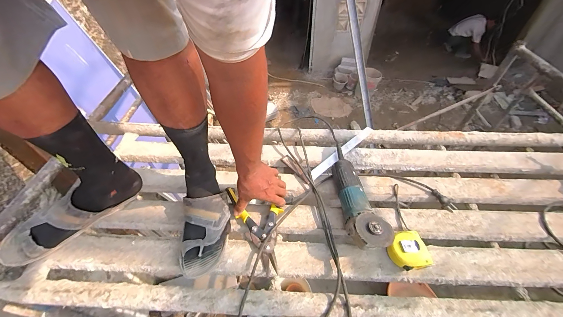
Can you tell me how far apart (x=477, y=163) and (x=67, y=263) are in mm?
1041

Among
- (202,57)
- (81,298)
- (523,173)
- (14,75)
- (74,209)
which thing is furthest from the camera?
(523,173)

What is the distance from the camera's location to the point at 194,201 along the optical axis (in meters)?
0.539

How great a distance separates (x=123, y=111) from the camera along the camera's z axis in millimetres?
1592

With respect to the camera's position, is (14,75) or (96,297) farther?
(96,297)

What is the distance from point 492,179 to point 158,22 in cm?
83.1

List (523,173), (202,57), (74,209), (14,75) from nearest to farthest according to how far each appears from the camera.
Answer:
(202,57) → (14,75) → (74,209) → (523,173)

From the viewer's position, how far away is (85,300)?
0.465m

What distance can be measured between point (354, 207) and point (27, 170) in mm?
1381

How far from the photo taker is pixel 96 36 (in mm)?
1578

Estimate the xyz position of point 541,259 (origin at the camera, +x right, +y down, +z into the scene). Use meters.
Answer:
(0.552, 0.215, 0.519)

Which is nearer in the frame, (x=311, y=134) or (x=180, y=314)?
(x=311, y=134)

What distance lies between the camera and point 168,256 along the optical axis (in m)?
0.531

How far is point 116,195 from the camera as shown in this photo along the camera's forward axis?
57.3 cm

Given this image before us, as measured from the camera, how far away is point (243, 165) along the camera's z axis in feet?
1.578

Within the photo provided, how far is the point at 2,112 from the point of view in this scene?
0.397 metres

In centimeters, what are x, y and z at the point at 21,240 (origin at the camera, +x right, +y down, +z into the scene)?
(-51.9, 16.3, 48.7)

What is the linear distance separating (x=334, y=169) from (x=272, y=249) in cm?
25.9

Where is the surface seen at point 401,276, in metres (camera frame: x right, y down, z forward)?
(0.251, 0.247, 0.510)

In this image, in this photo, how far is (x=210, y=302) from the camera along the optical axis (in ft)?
1.524

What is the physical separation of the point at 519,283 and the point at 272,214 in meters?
0.523

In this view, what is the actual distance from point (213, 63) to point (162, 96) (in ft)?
0.498

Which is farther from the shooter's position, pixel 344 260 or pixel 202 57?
pixel 344 260
